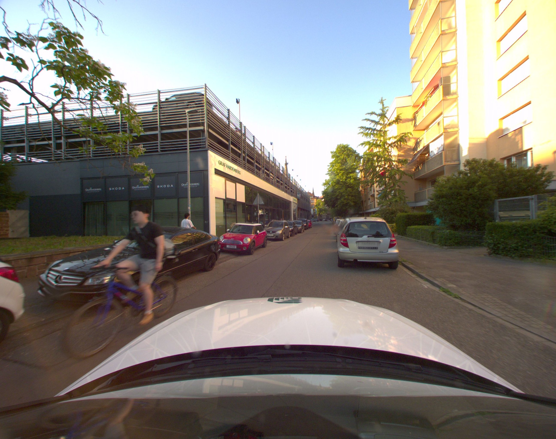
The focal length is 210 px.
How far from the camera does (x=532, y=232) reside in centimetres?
622

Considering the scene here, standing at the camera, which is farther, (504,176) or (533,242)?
(504,176)

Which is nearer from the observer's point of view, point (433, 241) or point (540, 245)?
point (540, 245)

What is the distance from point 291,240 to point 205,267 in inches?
391

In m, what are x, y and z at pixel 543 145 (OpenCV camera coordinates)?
(14.76, -4.08, 11.75)

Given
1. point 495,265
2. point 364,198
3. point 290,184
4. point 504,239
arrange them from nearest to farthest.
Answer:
1. point 495,265
2. point 504,239
3. point 290,184
4. point 364,198

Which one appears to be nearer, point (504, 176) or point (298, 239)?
point (504, 176)

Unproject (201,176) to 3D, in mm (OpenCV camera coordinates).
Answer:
(-4933, -2539, 12763)

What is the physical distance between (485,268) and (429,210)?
6.14 meters

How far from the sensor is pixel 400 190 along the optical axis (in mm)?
21479

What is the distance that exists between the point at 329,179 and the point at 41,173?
38871 millimetres

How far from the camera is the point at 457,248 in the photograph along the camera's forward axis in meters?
8.96

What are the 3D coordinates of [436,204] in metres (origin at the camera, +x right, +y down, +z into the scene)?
(7.75, -0.68, 10.44)

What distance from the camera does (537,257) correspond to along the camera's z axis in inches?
240

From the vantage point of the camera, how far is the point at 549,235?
6392 mm

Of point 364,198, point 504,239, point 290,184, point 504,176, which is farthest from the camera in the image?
point 364,198

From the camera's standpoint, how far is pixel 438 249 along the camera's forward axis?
354 inches

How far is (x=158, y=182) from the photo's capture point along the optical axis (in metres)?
13.1

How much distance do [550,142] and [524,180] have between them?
517 cm

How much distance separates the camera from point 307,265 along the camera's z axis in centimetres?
706

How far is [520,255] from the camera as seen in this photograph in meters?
6.43

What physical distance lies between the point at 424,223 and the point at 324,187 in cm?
3544

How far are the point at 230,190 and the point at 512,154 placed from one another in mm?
19487
